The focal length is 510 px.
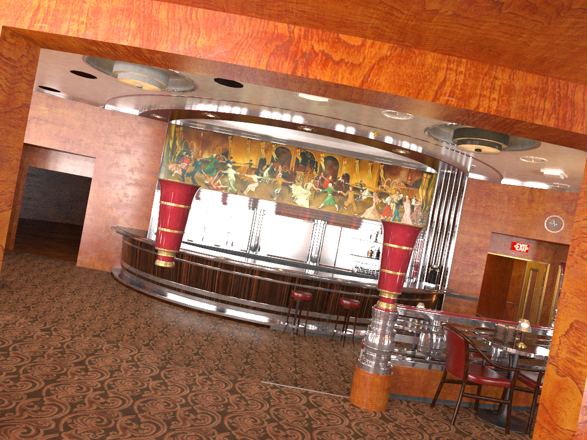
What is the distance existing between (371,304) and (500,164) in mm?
3545

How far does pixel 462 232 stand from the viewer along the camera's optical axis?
11406 millimetres

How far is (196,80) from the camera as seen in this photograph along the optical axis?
24.0 ft

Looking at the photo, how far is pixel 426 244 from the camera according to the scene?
11575 millimetres

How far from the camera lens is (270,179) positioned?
1164 centimetres

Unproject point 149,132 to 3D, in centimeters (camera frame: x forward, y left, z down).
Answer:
(1141, 324, -213)

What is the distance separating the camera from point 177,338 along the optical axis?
22.7ft

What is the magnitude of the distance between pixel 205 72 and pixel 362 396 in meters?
3.14

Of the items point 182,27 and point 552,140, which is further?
point 552,140

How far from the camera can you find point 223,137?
11619 mm

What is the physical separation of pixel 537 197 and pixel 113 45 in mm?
10787

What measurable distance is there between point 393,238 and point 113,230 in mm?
7715

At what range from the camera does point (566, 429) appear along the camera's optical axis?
7.32ft

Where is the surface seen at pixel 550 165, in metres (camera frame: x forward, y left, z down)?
(8.69, -4.40, -1.05)

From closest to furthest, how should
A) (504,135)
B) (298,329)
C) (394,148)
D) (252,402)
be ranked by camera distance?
(252,402)
(504,135)
(298,329)
(394,148)

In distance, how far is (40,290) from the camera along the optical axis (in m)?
8.26

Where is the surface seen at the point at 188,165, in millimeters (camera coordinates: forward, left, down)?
(11619, 2391, -1400)

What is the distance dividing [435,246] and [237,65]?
1009cm

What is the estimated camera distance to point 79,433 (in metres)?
3.01

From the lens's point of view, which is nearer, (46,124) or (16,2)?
(16,2)

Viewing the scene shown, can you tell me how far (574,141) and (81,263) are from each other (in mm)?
10926

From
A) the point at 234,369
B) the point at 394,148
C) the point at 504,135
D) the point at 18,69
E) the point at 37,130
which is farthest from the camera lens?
the point at 37,130

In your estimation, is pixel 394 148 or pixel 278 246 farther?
pixel 278 246
